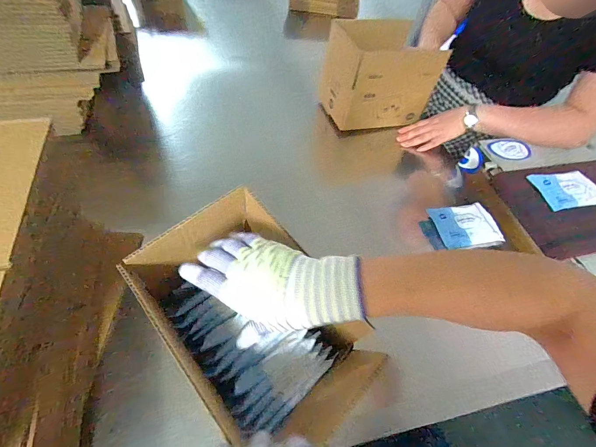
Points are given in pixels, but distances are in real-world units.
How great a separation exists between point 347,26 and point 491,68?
20.35 inches

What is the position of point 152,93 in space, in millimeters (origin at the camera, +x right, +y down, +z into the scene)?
(-702, -626, 1439)

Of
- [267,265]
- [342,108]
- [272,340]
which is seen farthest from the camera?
[342,108]

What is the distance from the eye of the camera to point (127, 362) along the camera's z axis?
0.46 m

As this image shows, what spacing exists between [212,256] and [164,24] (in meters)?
1.47

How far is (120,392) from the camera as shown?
44.4 centimetres

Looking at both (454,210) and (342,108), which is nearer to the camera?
(454,210)

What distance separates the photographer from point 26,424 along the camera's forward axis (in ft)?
1.01

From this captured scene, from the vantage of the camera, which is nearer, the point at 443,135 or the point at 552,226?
the point at 552,226

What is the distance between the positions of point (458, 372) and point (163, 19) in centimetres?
165.2

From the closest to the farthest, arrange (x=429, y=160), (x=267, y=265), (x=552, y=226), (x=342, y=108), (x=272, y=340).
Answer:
(x=267, y=265), (x=272, y=340), (x=552, y=226), (x=342, y=108), (x=429, y=160)

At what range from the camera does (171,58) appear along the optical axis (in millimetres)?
1405

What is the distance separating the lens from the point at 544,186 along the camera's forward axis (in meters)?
0.63

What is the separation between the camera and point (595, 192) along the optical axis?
632mm

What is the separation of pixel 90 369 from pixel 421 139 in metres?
0.83

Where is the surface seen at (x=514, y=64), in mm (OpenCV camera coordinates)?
(612, -450, 845)

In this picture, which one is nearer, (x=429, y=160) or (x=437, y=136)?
(x=437, y=136)

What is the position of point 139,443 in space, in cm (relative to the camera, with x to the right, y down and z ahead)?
(-23.6, 32.8, 44.6)

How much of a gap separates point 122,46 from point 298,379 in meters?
0.91

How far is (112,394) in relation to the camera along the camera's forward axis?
433 mm

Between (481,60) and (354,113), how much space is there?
497 mm

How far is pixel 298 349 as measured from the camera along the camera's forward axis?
0.37 m

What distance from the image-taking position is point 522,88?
860mm
